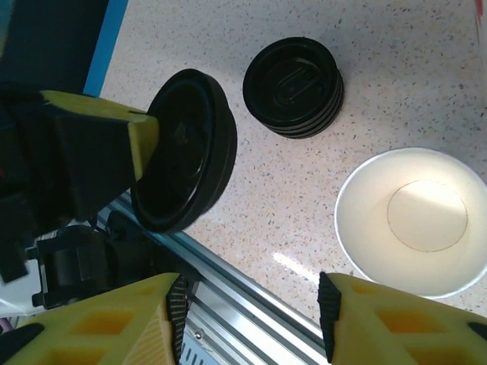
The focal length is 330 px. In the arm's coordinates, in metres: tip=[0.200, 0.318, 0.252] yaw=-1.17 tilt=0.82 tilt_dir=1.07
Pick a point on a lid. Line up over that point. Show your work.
Lid: pixel (187, 176)
Spot straight below the gripper: (400, 239)
Offset right in the image: about -0.069 m
Offset up in the image: about 0.042 m
Image right, in the arm's axes = (cos(yaw), sin(yaw)) = (cos(-1.17), sin(-1.17)) = (0.390, -0.921)
Image up, in the arm's axes = (-sin(yaw), cos(yaw)) = (0.921, 0.390)
Move = offset right * image right + offset up * image up = -0.069 * (0.390, -0.921) + 0.042 * (0.921, 0.390) = (0.012, 0.080) m
Goal = tip + move = (0.200, 0.318) + (0.012, 0.080) = (0.212, 0.398) m
Length of the move = sqrt(0.012^2 + 0.080^2) = 0.081 m
Lined up already (within 0.02 m)? 0.081 >= 0.02, so no
